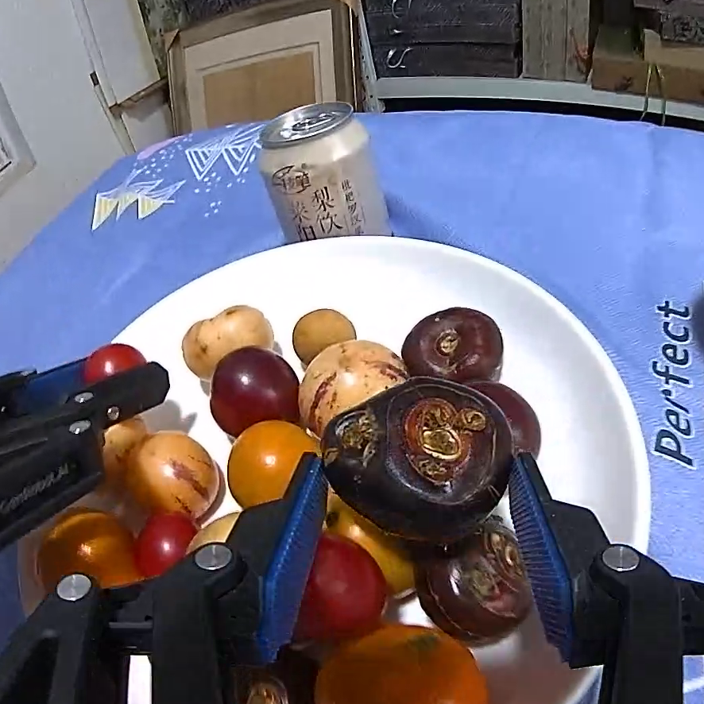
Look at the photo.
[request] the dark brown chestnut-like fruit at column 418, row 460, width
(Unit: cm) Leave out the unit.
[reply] 4.4
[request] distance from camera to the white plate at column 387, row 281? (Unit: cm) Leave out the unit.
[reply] 24.1
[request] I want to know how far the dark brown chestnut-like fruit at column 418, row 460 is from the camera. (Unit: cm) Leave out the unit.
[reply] 10.9
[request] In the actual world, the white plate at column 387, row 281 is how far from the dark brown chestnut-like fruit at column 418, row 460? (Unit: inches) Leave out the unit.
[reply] 5.7
